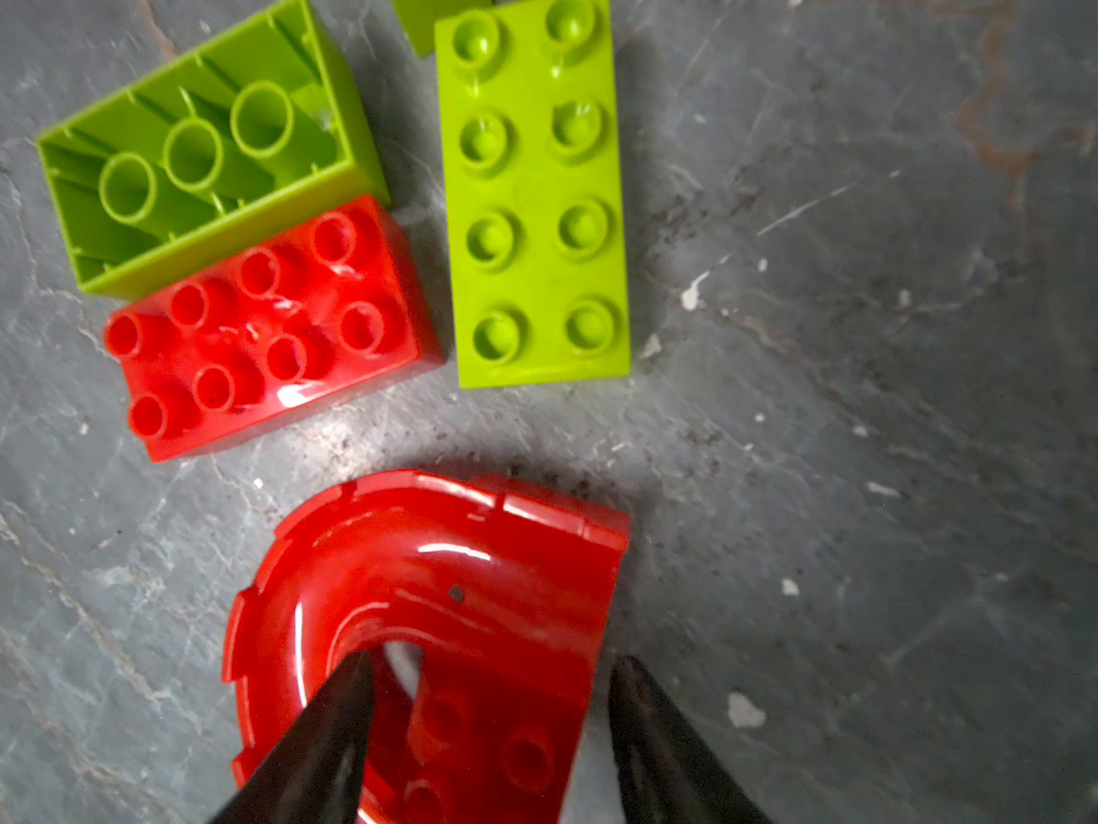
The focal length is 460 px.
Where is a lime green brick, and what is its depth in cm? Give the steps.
Position in the image: (528, 90)
Edges: (446, 197), (620, 186)
Apparent span = √((620 - 446)² + (197 - 186)²) = 174 px
Real span ≈ 3.1 cm
Depth = focal length × real span / apparent span = 460 × 3.1 / 174 = 8.2 cm
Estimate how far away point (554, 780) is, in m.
0.086
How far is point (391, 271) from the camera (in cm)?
8.8
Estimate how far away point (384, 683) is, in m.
0.103
